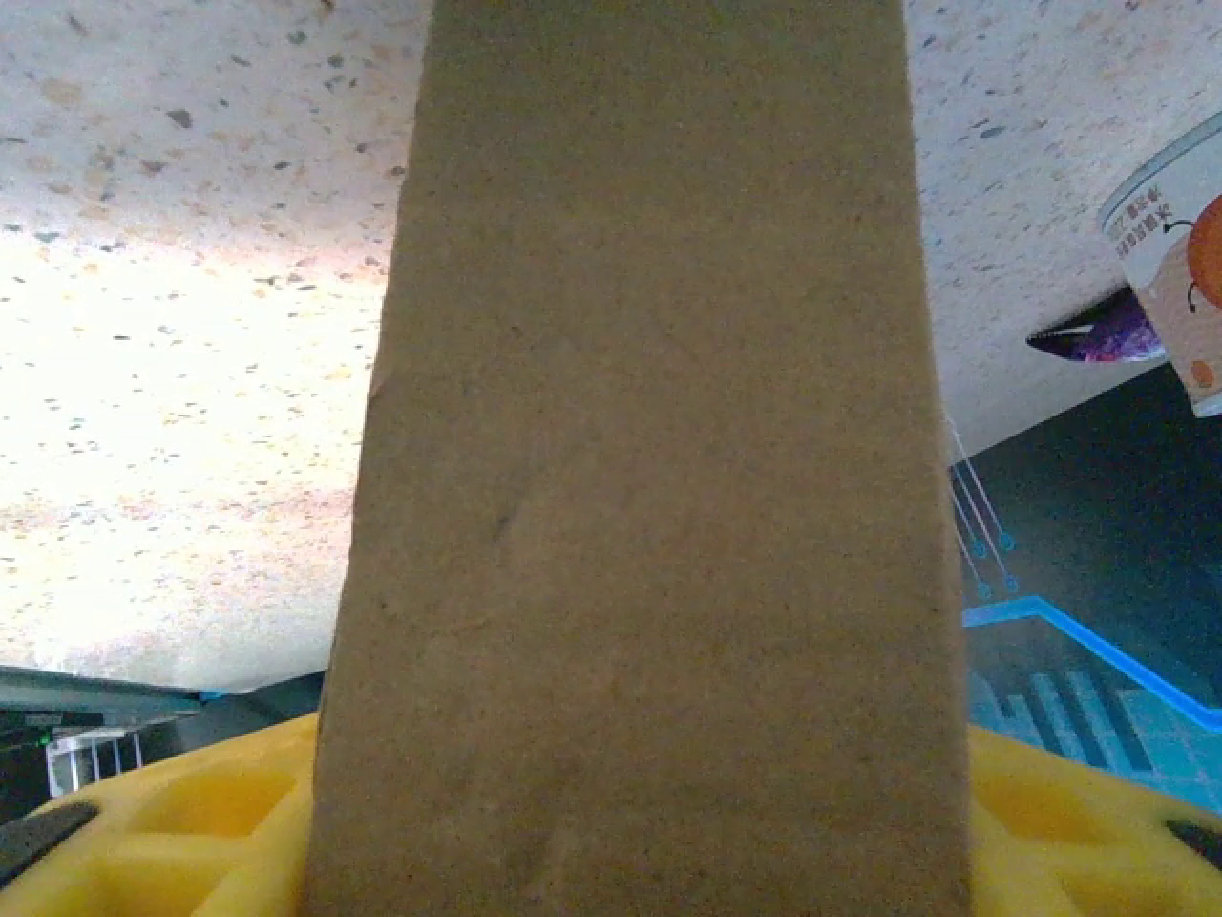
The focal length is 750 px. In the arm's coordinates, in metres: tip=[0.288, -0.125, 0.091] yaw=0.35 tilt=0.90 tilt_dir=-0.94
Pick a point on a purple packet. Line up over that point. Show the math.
Purple packet: at (1114, 333)
Spot straight below the gripper: (441, 178)
Gap right in the picture ≈ 0.225 m
Gap up in the picture ≈ -0.176 m
Picture right, in the arm's axes = (cos(yaw), sin(yaw)) = (cos(0.35), sin(0.35)) = (0.939, 0.343)
Picture up, in the arm's axes = (-sin(yaw), cos(yaw)) = (-0.343, 0.939)
Move = gap right · picture right + gap up · picture up = 0.225 · (0.939, 0.343) + (-0.176) · (-0.343, 0.939) = (0.272, -0.088) m
Target = tip + move = (0.288, -0.125) + (0.272, -0.088) = (0.560, -0.213) m
Length of the move = √(0.272² + (-0.088)²) = 0.286 m
Lined up before the move (within 0.02 m)? 0.286 ≥ 0.02, so no
